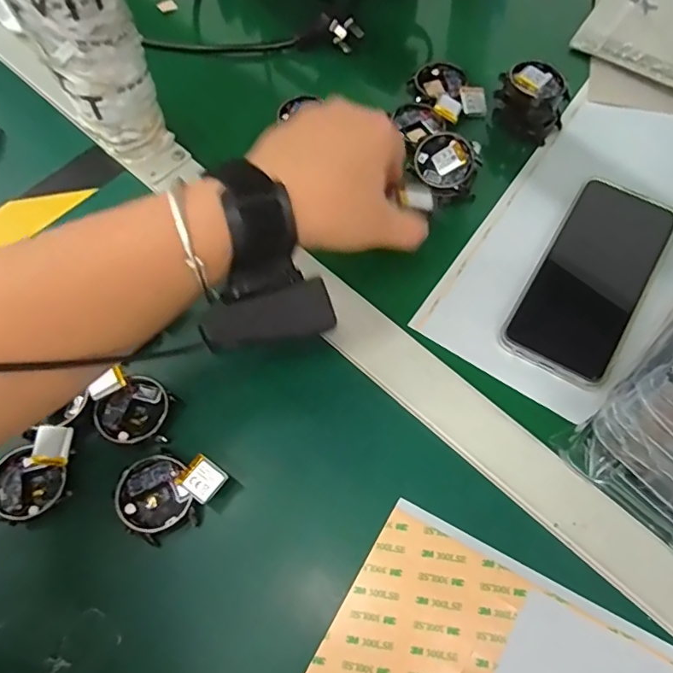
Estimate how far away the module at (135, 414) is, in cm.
31.5
